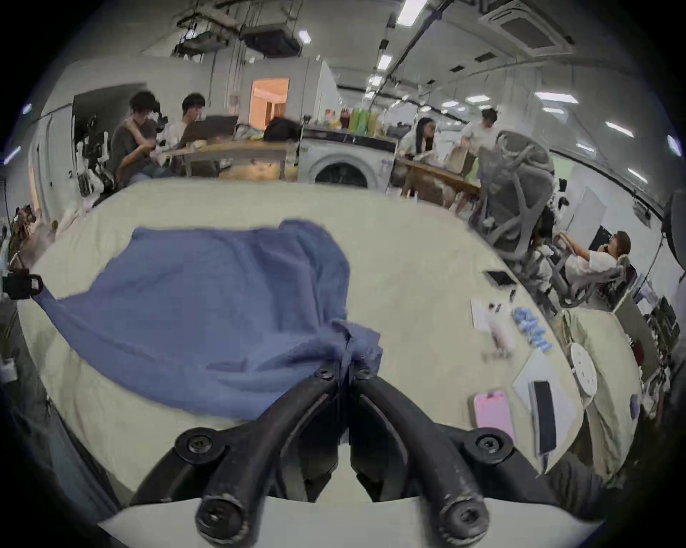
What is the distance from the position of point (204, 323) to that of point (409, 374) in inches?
12.10

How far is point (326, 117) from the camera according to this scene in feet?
3.69

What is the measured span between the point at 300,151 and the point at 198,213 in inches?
31.93

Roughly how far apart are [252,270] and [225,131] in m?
1.51

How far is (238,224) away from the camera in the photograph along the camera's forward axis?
49.3 cm

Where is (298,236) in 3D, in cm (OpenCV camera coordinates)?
(-8.7, -7.4, 39.0)

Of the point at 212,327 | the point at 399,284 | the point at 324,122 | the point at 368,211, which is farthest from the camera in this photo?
the point at 324,122

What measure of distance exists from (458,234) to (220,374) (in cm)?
83.6

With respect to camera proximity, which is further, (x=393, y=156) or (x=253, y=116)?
(x=253, y=116)

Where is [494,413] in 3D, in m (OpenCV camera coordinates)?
(0.224, 0.205, 0.197)

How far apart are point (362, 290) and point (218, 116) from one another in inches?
61.73

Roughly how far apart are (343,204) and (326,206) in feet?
0.24

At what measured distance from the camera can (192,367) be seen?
19.2 cm

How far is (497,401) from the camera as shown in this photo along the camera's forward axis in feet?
0.69

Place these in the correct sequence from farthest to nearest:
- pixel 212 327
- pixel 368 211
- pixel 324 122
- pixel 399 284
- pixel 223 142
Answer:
pixel 324 122 > pixel 223 142 > pixel 368 211 > pixel 399 284 > pixel 212 327

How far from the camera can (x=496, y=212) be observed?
0.90 m

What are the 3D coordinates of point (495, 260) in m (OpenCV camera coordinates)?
(0.544, -0.048, 0.593)

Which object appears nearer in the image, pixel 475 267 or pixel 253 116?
pixel 475 267

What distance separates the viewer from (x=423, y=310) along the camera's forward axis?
35.5 cm

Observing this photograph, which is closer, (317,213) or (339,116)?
(317,213)

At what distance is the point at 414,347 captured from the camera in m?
0.29

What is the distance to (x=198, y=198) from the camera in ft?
2.02

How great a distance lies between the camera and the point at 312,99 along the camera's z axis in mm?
4202
